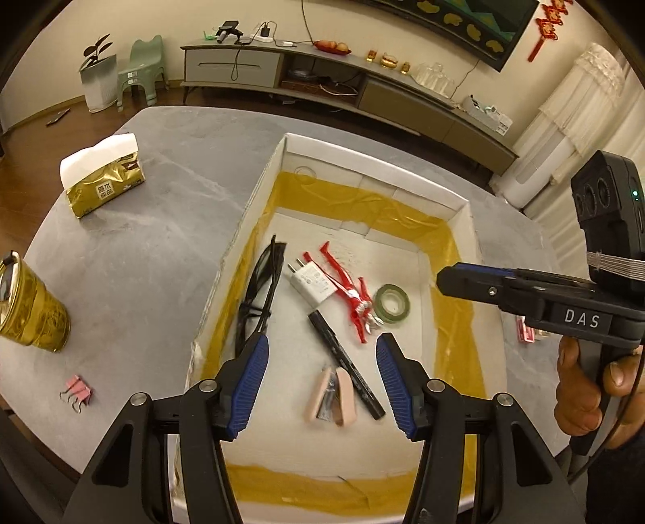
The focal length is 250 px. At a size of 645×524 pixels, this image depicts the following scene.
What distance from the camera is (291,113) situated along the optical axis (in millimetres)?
1315

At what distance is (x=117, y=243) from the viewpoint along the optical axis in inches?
9.51

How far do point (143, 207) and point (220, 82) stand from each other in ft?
4.418

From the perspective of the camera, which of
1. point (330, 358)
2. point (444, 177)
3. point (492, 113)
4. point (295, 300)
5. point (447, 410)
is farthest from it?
point (492, 113)

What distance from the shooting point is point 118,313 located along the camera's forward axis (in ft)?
0.677

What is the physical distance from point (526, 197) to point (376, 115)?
1352 millimetres

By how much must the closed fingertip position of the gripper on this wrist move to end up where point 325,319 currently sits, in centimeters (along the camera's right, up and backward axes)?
(0.3, -1.6, -13.6)

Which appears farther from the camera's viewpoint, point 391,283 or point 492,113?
point 492,113

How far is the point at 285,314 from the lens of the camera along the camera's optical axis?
259 mm

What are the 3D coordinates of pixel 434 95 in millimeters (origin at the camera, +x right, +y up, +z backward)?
(657, 1046, -1066)

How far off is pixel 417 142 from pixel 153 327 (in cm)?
176.6

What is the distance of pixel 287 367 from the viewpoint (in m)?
0.232

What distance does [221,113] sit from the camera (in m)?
0.422

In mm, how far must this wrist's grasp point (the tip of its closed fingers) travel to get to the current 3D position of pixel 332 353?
124

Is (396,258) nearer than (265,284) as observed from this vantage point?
No

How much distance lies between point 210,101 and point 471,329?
182.9 cm

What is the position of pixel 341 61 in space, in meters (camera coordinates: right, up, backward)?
(0.104, 1.142, -0.972)

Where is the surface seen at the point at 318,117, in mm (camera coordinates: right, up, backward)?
(-24, 983, -1342)

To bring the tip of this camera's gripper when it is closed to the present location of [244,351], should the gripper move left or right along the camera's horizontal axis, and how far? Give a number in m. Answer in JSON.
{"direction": "left", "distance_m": 0.034}

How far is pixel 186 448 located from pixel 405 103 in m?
1.542

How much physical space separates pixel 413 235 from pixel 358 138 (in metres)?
0.293

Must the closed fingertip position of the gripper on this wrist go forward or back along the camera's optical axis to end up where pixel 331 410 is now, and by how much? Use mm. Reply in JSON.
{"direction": "forward", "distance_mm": 74}

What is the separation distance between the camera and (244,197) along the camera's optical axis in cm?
32.3

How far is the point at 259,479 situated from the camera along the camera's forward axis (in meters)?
0.149

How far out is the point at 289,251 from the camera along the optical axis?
29.5 centimetres

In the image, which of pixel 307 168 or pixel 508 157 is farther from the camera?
pixel 508 157

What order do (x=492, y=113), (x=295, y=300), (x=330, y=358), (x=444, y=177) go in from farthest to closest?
1. (x=492, y=113)
2. (x=444, y=177)
3. (x=295, y=300)
4. (x=330, y=358)
